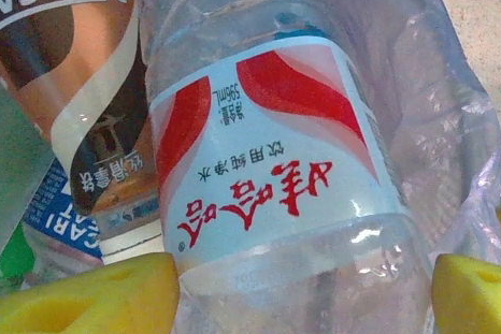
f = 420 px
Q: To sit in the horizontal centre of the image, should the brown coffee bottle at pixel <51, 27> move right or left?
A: right
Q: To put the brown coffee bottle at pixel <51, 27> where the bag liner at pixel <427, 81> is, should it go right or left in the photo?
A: right
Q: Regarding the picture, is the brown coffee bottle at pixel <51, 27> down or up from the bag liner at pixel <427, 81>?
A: up
